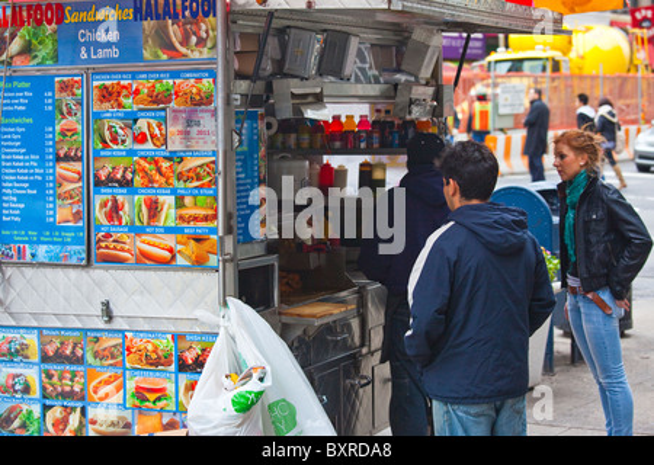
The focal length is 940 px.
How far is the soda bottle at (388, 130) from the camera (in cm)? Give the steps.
Opposite edges: (389, 108), (388, 148)
Actual size ≈ 27.3 cm
Size in pixels = √((389 - 388)² + (148 - 108)²) = 40 px
Distance from the camera = focal length × actual size / size in pixels = 940 × 27.3 / 40 = 641.5 cm
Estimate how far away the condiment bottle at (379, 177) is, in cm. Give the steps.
Opposite edges: (379, 162), (378, 188)
Actual size ≈ 19.1 cm
Size in pixels = √((379 - 378)² + (188 - 162)²) = 26 px
Distance from the camera = focal length × actual size / size in pixels = 940 × 19.1 / 26 = 690.5 cm
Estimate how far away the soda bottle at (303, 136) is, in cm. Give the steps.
Opposite edges: (304, 120), (304, 149)
Actual size ≈ 19.3 cm
Size in pixels = 149 - 120 = 29 px
Distance from the camera = focal length × actual size / size in pixels = 940 × 19.3 / 29 = 625.6 cm
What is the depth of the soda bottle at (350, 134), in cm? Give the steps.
Opposite edges: (349, 114), (349, 148)
Actual size ≈ 23.3 cm
Size in pixels = 148 - 114 = 34 px
Distance from the camera = focal length × actual size / size in pixels = 940 × 23.3 / 34 = 644.2 cm
